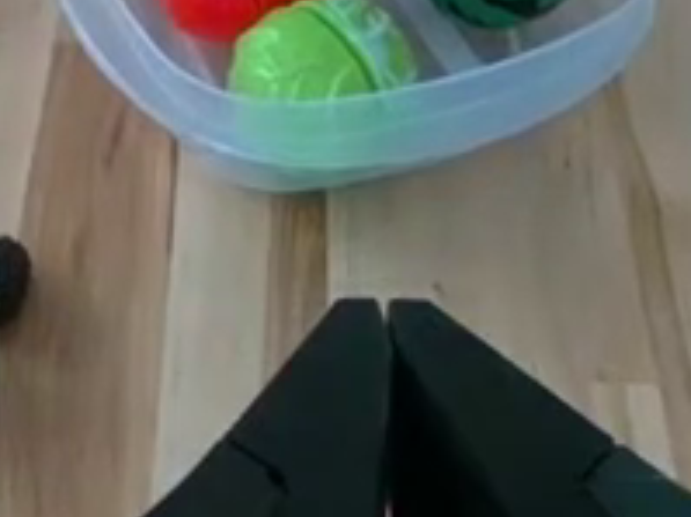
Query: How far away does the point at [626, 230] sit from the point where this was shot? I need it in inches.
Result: It's about 13.2 in away.
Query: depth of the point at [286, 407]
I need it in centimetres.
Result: Close to 8.1 cm.
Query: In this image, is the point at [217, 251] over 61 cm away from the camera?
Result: No
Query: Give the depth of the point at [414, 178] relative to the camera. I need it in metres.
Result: The camera is 0.340 m from the point at [414, 178].
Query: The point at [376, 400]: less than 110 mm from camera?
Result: Yes
